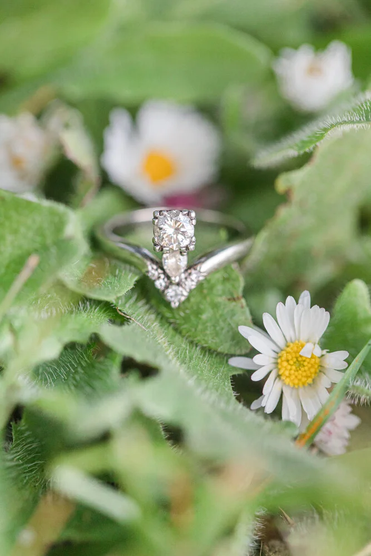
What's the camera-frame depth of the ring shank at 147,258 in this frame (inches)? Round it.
I'd estimate 4in.

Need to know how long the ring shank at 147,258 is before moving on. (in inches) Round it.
It's about 1in long.

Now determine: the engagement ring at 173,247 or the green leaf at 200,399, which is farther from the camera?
I think the engagement ring.

